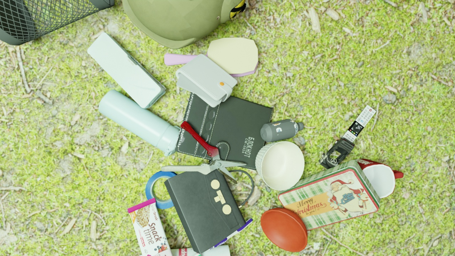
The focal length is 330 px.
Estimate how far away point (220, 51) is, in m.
0.760
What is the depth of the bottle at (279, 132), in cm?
78.2
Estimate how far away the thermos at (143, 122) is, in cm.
77.3
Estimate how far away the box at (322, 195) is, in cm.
74.3
